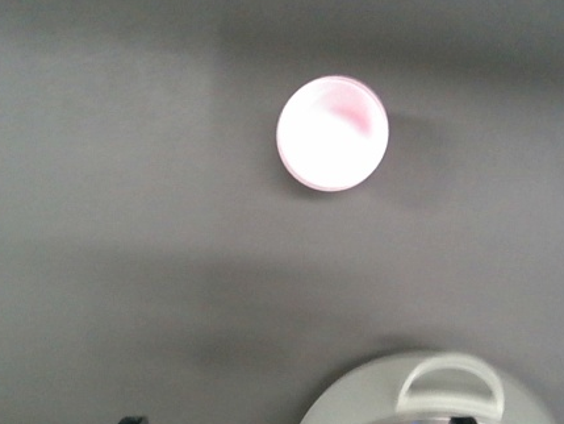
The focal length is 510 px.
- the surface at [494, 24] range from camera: 0.41 m
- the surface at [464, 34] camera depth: 0.42 m
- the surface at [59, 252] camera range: 0.50 m
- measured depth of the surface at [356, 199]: 0.44 m
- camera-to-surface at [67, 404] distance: 0.51 m
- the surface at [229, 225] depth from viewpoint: 0.47 m
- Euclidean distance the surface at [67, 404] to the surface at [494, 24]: 0.53 m
